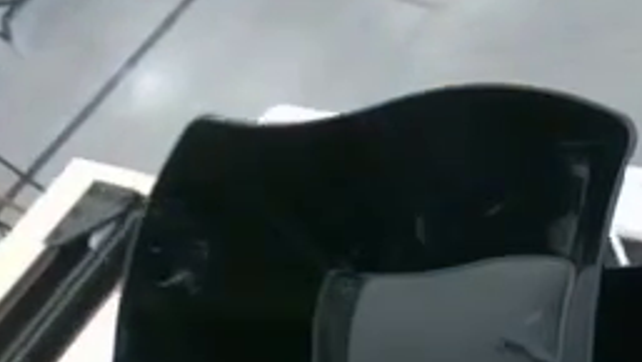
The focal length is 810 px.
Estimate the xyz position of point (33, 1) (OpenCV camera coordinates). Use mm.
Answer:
(-1251, -792, 4156)

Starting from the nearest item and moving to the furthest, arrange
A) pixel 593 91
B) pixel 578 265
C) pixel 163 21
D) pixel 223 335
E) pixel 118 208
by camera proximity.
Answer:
pixel 578 265 < pixel 223 335 < pixel 118 208 < pixel 593 91 < pixel 163 21

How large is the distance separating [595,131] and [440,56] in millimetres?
2075

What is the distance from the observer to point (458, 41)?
2164mm

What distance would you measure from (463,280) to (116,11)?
3559 mm

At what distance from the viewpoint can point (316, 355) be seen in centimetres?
15.0

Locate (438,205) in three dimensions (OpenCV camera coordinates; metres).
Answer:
(0.021, 0.004, 0.143)

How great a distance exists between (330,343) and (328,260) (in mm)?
15

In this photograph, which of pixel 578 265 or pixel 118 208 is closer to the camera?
pixel 578 265

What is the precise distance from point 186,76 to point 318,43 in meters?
0.540

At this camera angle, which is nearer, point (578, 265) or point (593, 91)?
point (578, 265)

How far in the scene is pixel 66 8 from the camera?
152.22 inches

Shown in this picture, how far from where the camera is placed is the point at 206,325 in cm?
15.6

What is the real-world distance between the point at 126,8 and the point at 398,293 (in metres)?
3.519

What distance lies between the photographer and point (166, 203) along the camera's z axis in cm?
16.0

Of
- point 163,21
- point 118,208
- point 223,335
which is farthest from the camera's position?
point 163,21

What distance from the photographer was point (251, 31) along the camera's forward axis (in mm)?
2858

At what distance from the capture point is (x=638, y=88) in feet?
5.496

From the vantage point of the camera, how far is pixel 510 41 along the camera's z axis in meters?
2.040

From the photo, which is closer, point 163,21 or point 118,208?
point 118,208

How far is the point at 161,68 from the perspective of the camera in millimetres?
3023

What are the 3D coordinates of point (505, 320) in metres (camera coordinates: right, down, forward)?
(0.031, 0.023, 0.132)

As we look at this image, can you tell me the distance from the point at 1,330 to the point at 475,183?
1.784 feet
